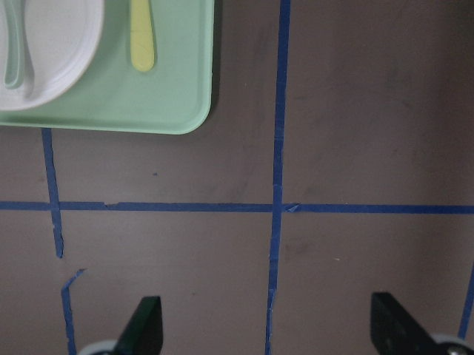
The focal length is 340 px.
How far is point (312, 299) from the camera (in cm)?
40.7
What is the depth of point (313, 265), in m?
0.397
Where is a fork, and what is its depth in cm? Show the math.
Location: (140, 38)
Edges: (130, 36), (153, 36)
Apparent span = 153 - 130 = 23 px
Actual span ≈ 2.2 cm
Depth = focal length · actual span / apparent span = 340 · 2.2 / 23 = 32.5 cm
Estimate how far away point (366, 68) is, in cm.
34.4
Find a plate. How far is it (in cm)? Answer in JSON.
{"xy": [52, 44], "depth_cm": 33.1}
